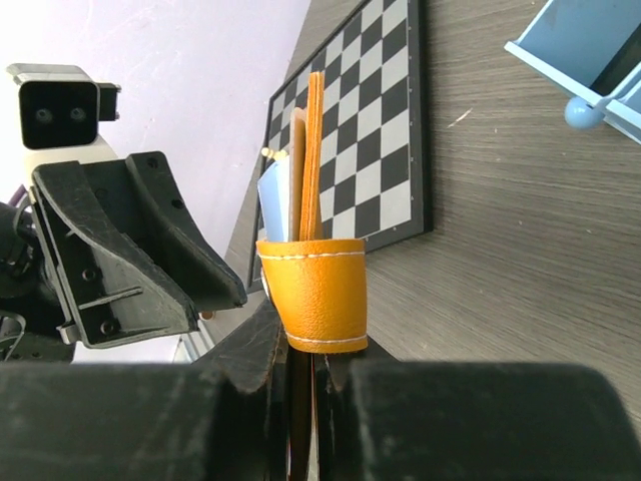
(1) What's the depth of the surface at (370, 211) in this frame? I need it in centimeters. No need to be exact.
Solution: 39 centimeters.
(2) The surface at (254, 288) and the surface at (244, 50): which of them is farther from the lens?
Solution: The surface at (244, 50).
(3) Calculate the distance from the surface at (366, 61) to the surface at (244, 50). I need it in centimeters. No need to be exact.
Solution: 35 centimeters.
